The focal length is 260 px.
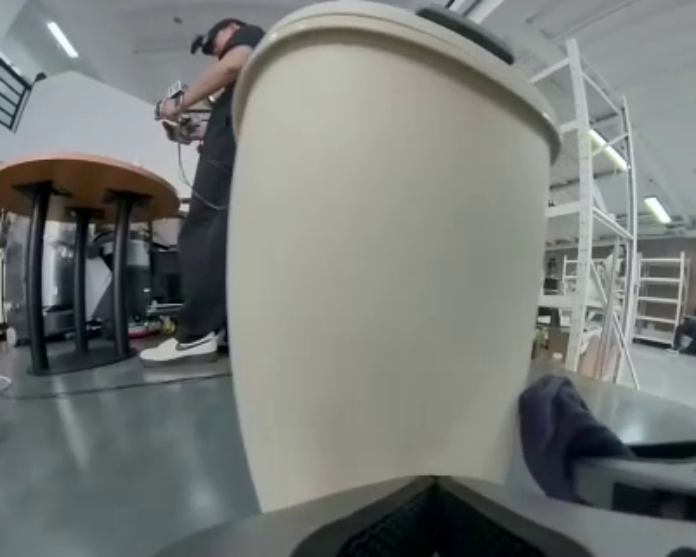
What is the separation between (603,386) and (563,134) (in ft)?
3.899

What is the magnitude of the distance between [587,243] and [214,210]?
149.7 centimetres

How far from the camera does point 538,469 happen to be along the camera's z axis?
4.39 inches

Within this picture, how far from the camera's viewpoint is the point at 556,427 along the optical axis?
0.115 metres

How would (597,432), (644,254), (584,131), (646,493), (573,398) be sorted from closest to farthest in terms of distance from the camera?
(646,493) → (597,432) → (573,398) → (584,131) → (644,254)

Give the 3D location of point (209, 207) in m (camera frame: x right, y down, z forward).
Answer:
(-0.542, -0.287, 1.052)

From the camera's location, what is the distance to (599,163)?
3.473 ft

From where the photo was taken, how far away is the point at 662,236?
311.6 cm

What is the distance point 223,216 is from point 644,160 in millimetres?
4691

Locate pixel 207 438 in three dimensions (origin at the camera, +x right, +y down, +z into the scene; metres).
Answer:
(-0.285, 0.277, 0.436)

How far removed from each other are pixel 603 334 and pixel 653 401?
0.359m

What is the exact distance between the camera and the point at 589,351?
34.86 inches

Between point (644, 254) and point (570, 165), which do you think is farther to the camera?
point (644, 254)

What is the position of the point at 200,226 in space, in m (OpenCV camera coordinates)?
(-0.568, -0.214, 1.035)

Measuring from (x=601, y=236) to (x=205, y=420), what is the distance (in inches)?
77.51

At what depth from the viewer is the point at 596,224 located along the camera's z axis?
3.162 feet

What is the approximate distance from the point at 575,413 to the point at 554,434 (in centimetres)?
2.1

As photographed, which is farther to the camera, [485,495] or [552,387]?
[552,387]

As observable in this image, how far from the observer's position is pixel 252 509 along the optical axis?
0.255m

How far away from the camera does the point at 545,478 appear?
0.104 meters

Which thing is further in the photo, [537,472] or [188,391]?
[188,391]

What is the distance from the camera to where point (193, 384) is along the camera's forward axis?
75.4 cm

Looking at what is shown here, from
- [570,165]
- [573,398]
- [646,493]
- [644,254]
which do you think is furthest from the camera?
[644,254]
